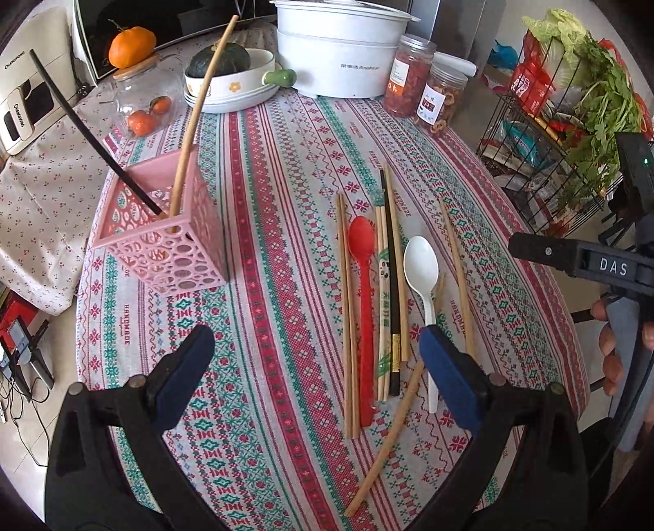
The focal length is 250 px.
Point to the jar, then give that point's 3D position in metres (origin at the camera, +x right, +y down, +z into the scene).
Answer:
(440, 97), at (0.179, -0.229, 0.276)

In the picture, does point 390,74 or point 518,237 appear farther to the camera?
point 390,74

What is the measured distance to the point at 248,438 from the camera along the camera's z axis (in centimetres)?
15.0

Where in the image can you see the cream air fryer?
(24, 102)

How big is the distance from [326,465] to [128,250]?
209 mm

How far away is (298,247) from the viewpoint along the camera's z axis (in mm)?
231

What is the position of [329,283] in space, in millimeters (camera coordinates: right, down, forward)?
(12, 23, 216)

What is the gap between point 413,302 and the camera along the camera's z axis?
21.1 cm

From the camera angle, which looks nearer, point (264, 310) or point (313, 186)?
point (264, 310)

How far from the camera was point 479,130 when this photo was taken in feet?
3.385

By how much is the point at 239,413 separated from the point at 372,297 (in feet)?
0.482

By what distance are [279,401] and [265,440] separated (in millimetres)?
35

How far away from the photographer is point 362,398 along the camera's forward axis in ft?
0.549

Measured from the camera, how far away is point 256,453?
0.144 metres

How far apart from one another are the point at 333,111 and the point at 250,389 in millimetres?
384

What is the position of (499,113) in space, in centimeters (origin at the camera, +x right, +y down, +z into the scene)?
(41.2, -32.3, 38.1)

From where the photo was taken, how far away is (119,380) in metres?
0.155

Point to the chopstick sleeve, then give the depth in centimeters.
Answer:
(384,302), 20.4 centimeters

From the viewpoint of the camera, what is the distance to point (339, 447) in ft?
0.493

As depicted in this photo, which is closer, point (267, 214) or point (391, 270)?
point (391, 270)
